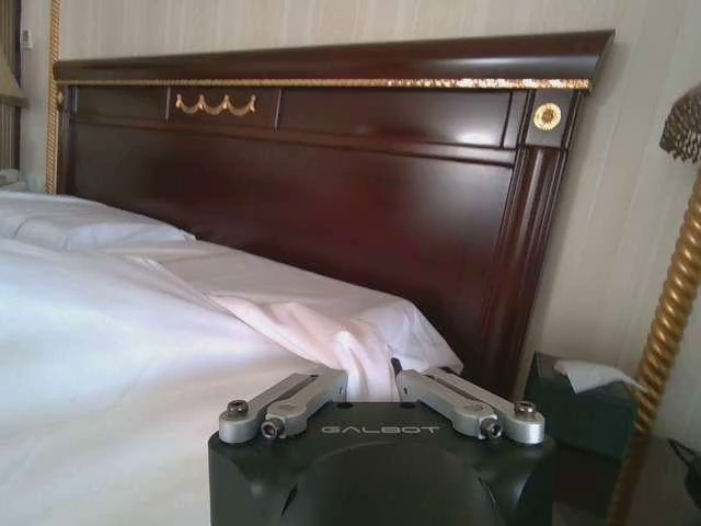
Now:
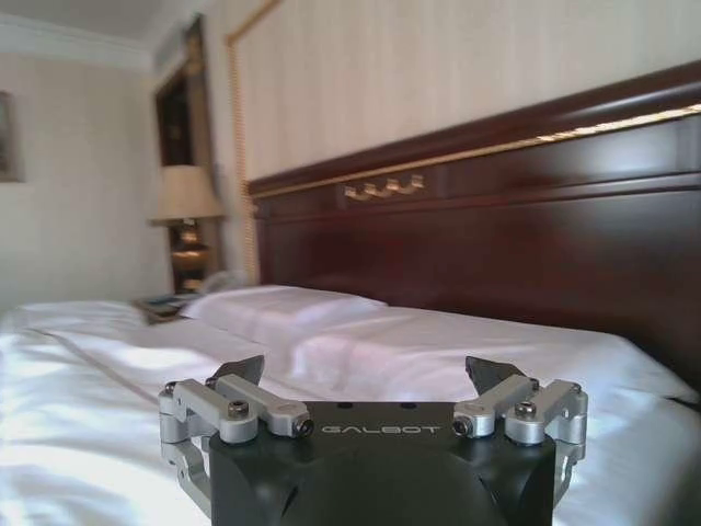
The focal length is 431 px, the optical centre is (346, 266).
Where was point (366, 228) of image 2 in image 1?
[190, 147]
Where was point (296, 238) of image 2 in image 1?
[109, 144]
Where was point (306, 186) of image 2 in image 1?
[128, 83]
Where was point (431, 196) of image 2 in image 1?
[264, 124]
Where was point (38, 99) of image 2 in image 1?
out of view
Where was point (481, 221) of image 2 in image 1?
[311, 162]
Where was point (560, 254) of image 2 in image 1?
[379, 212]
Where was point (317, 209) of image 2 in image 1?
[138, 114]
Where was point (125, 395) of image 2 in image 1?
out of view
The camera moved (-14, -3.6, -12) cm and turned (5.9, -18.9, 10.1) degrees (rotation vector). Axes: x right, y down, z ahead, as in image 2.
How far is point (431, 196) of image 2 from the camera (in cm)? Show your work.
Same point in image 1: (264, 124)
Lens distortion: small
Without the rotation = (264, 124) rotated by (-5.9, 18.9, -10.1) degrees = (388, 177)
Disparity in x = 388 − 431 = -43 px
Pixels from centre = 388 − 346 = 42 px
Depth = (focal length × move right − pixels from centre × move ahead) ÷ disparity = (431 × (-14) − 42 × (-12)) ÷ (-43) = (-6034 − (-504)) ÷ (-43) = -5530 ÷ (-43) = 128.6 cm
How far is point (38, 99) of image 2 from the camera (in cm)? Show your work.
Same point in image 1: out of view, so can't triangulate
Depth ≈ 304.0 cm
